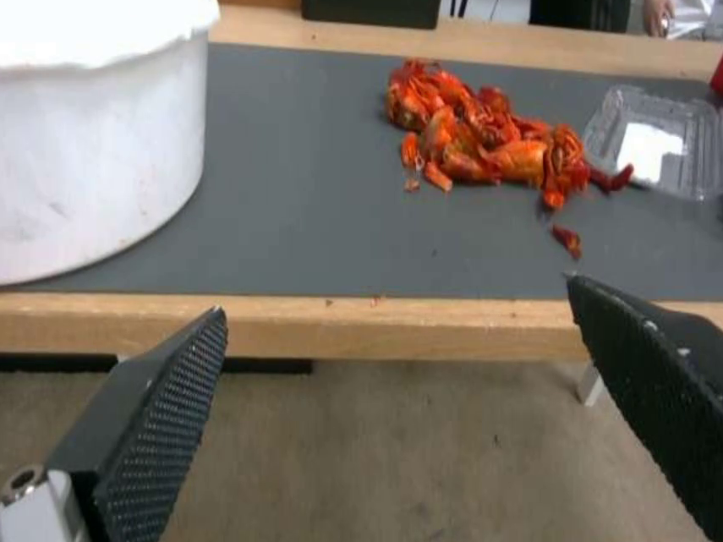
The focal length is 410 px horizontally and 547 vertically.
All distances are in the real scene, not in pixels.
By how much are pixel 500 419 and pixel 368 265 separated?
987 millimetres

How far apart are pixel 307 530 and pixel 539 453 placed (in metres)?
0.599

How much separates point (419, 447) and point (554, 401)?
17.01 inches

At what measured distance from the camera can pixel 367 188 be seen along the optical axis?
0.306 meters

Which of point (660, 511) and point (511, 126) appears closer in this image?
point (511, 126)

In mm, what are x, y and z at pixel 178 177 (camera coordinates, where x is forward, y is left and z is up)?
(248, 112, 42)

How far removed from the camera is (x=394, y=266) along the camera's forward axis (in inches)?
9.83

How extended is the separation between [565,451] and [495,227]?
3.158ft

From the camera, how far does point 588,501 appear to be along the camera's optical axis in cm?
97.6

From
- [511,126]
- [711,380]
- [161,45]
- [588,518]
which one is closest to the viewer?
[711,380]

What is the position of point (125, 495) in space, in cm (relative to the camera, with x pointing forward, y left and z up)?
(7.1, 4.1, -2.9)

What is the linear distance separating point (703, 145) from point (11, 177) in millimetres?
549

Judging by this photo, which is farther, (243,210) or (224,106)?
(224,106)

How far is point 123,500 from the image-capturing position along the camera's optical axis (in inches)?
2.77

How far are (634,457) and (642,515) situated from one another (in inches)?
5.33

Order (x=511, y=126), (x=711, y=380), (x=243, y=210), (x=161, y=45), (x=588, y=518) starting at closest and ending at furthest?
1. (x=711, y=380)
2. (x=161, y=45)
3. (x=243, y=210)
4. (x=511, y=126)
5. (x=588, y=518)

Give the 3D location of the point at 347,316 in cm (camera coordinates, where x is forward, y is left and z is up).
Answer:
(21.9, 0.8, -1.9)

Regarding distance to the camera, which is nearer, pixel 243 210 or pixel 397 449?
pixel 243 210

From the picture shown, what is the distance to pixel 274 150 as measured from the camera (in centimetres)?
33.5

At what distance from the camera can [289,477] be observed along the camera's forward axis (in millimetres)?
944

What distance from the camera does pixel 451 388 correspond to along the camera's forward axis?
1169 mm

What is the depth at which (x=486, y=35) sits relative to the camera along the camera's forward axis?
698mm

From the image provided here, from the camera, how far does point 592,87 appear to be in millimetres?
540
